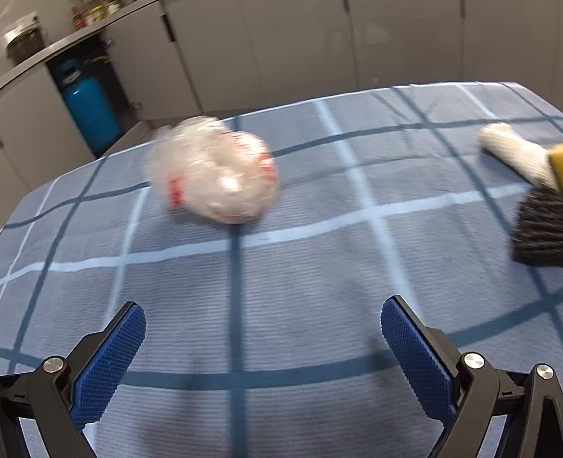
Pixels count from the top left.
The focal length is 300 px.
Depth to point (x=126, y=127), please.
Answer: 161.4 centimeters.
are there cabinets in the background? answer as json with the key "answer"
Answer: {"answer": "yes"}
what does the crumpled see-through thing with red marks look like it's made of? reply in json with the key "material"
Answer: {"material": "plastic"}
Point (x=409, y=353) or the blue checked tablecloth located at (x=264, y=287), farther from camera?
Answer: The blue checked tablecloth located at (x=264, y=287).
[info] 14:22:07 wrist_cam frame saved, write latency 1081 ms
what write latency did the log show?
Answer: the log showed a write latency of 1081 ms.
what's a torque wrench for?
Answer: it's for tightening a bolt or nut to a specific torque.
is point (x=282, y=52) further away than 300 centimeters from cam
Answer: No.
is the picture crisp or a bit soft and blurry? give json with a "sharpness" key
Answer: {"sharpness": "a bit soft and blurry"}
